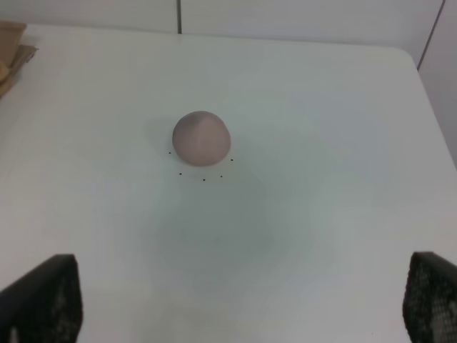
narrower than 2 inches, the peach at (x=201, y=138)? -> nope
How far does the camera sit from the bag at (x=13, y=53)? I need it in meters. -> The bag at (x=13, y=53) sits about 0.597 meters away.
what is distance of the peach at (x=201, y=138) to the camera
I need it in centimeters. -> Roughly 48.1 centimeters from the viewpoint.
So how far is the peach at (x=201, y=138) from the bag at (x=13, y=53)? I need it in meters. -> About 0.313 meters apart.
